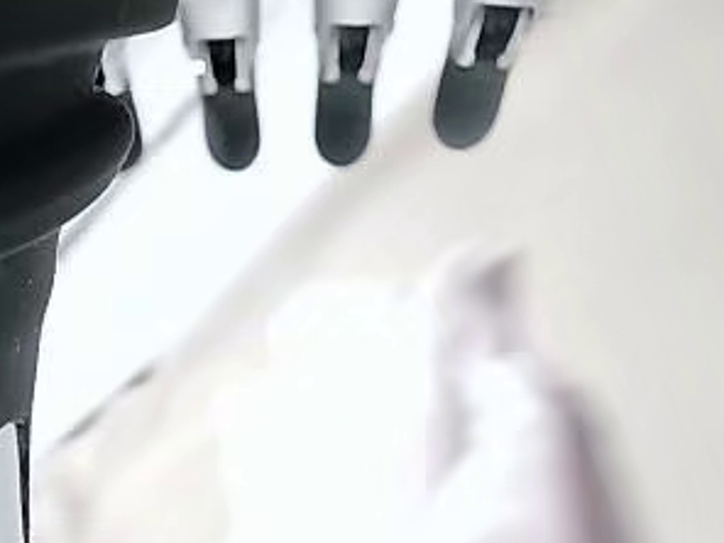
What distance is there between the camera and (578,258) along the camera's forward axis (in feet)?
1.053

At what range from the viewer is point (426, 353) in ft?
1.089

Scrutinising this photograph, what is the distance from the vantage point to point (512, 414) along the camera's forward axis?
29.0 centimetres

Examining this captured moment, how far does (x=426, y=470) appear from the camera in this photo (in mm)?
294

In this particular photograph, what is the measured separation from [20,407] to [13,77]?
0.035 meters

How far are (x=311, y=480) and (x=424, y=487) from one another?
58 mm

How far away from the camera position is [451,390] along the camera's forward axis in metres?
0.312

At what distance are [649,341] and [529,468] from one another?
5.9cm

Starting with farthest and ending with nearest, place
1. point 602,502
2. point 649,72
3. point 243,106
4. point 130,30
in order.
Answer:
point 649,72, point 602,502, point 243,106, point 130,30

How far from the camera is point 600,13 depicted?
0.416 metres

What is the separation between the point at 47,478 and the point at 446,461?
323 millimetres

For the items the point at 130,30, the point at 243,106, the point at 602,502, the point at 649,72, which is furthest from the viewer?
the point at 649,72

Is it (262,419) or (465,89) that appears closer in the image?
(465,89)

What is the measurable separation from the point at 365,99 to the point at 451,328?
0.173m

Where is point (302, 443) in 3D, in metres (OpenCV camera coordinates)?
(-0.026, 0.078, 0.344)

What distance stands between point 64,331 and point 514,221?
0.409 m

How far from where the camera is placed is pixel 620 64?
380 mm

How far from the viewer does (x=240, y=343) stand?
0.429 metres

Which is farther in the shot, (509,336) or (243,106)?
(509,336)

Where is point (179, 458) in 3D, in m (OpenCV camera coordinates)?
(-0.097, 0.100, 0.398)

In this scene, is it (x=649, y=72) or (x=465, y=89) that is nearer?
(x=465, y=89)

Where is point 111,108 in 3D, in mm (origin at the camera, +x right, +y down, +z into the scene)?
(-23, -15, 70)

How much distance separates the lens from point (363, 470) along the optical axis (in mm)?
312
